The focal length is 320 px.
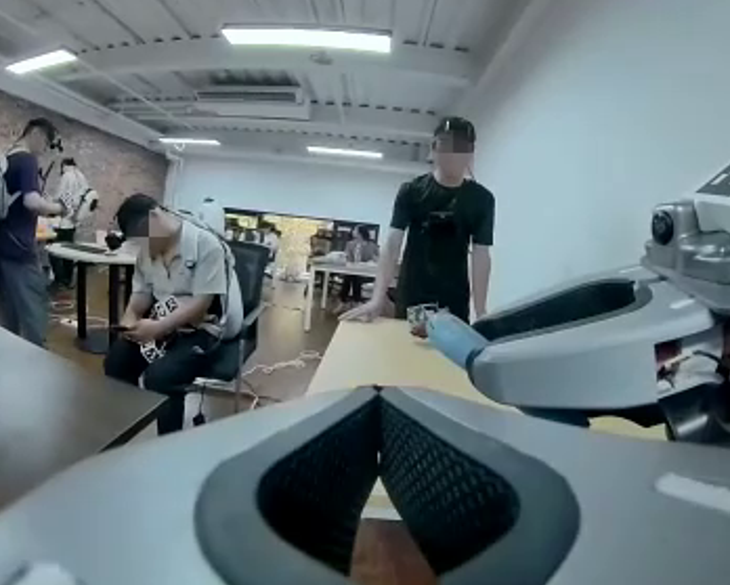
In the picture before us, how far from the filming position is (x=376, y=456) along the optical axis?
4.28 inches

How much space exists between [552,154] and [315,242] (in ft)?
11.25

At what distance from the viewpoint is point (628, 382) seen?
0.294 feet

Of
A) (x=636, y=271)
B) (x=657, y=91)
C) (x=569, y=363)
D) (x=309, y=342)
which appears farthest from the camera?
(x=309, y=342)

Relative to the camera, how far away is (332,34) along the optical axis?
1.50m

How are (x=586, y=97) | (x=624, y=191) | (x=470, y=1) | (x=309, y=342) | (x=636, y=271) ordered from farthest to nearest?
(x=309, y=342), (x=470, y=1), (x=586, y=97), (x=624, y=191), (x=636, y=271)

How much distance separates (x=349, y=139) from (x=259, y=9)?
227.1 cm

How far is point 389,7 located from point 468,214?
1.90 meters

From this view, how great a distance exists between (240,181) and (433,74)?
3146 mm

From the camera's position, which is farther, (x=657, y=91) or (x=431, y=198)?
(x=431, y=198)

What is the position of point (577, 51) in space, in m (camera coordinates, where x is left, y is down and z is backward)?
(-1.032, -1.125, -1.059)

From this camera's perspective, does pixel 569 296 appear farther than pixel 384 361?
No

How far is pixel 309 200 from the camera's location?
4.28m

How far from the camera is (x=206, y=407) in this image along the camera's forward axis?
1.59m

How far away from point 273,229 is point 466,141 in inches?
146.87

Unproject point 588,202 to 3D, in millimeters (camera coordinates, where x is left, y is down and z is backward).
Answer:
(-955, -358, -1133)

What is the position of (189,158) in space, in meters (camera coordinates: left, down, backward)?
(2.711, -1.975, -4.209)

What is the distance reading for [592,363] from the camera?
0.10 meters

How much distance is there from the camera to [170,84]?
2.97 m

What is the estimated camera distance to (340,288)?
13.331 ft

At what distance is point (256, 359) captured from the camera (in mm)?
2519

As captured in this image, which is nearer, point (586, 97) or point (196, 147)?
point (586, 97)

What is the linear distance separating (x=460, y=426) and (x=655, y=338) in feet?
0.24
